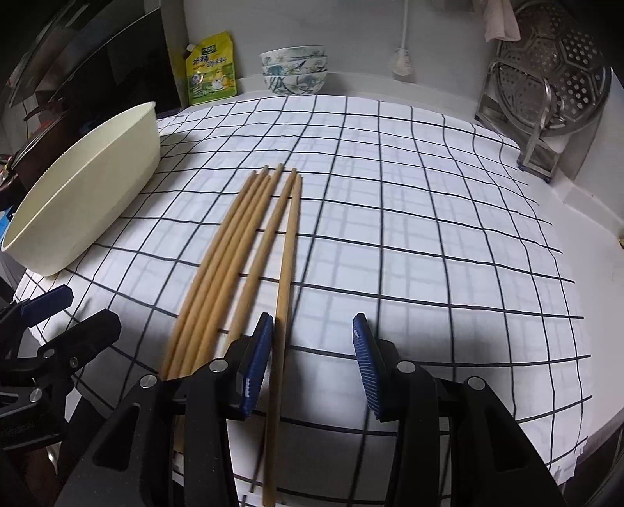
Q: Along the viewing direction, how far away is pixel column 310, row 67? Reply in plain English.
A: Looking through the camera, pixel column 310, row 67 is about 287 millimetres away.
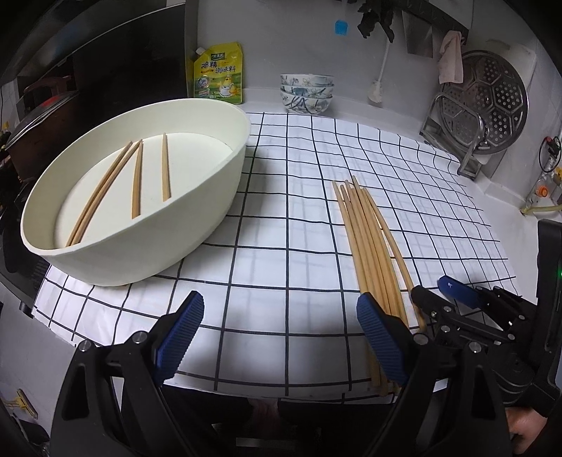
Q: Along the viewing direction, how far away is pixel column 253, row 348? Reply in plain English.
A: Looking through the camera, pixel column 253, row 348 is about 138 millimetres away.
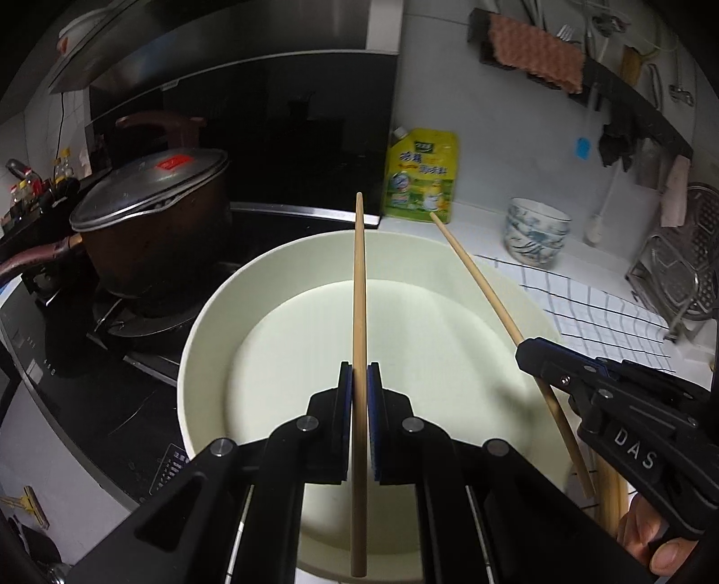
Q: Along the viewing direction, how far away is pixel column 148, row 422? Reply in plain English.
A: Looking through the camera, pixel column 148, row 422 is about 179 millimetres away.
